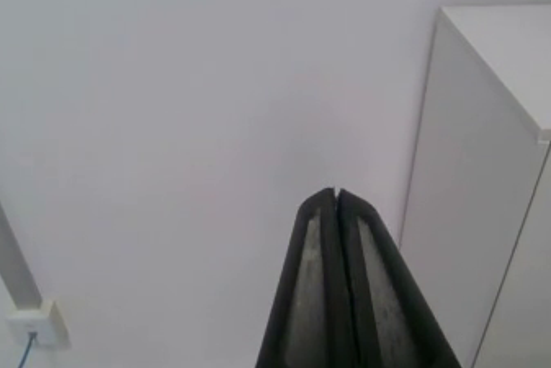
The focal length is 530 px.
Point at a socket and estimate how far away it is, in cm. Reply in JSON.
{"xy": [41, 321], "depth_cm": 67.8}
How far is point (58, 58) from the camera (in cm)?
49.7
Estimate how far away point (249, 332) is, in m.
0.754
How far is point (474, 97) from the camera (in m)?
0.408
